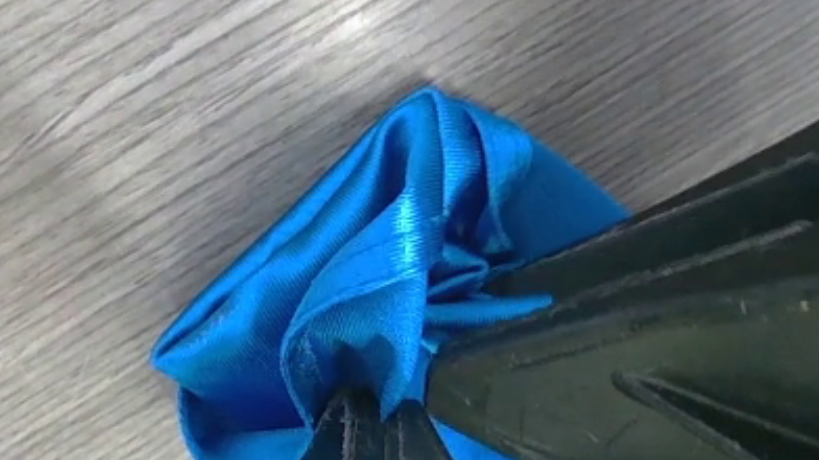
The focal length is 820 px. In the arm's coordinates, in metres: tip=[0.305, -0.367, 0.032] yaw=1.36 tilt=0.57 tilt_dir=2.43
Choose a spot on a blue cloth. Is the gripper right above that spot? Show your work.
Blue cloth: at (370, 272)
Going straight down, the gripper lands at: (356, 368)
Offset right in the image ≈ -0.005 m
Offset up in the image ≈ 0.031 m
Image right, in the arm's axes = (cos(yaw), sin(yaw)) = (cos(1.36), sin(1.36)) = (0.209, 0.978)
Image up, in the arm's axes = (-sin(yaw), cos(yaw)) = (-0.978, 0.209)
Move = offset right × image right + offset up × image up = -0.005 × (0.209, 0.978) + 0.031 × (-0.978, 0.209) = (-0.031, 0.002) m
Target = tip + move = (0.305, -0.367) + (-0.031, 0.002) = (0.274, -0.365) m
Length of the move = √((-0.031)² + 0.002²) = 0.031 m
Lined up (within 0.02 m)? 0.031 ≥ 0.02, so no
